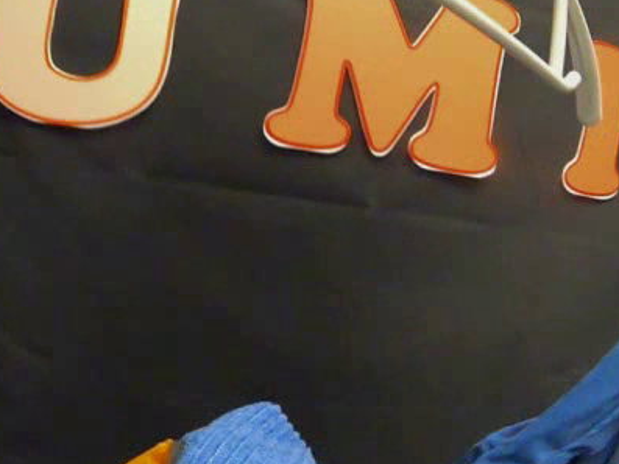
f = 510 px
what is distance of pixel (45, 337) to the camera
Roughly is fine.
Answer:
The estimated depth of pixel (45, 337) from the camera is 24 in.
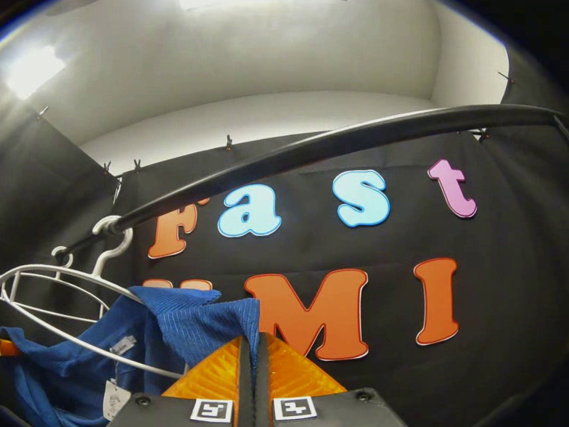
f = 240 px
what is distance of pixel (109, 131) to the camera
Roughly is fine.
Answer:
The estimated depth of pixel (109, 131) from the camera is 65 in.
